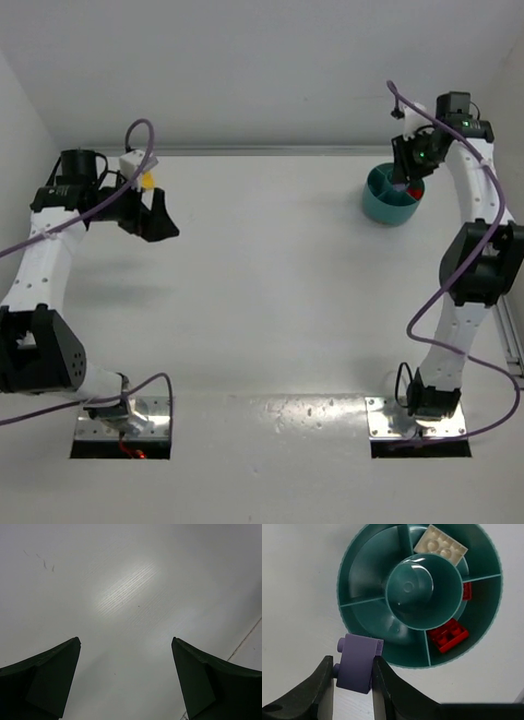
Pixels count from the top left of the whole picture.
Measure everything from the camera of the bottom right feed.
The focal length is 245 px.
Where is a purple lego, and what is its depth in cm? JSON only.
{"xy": [356, 671], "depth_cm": 13.8}
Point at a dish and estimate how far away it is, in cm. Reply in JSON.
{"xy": [366, 568], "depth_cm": 28.8}
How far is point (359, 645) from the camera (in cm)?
13.9
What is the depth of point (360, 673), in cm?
13.8
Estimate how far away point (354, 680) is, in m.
0.14
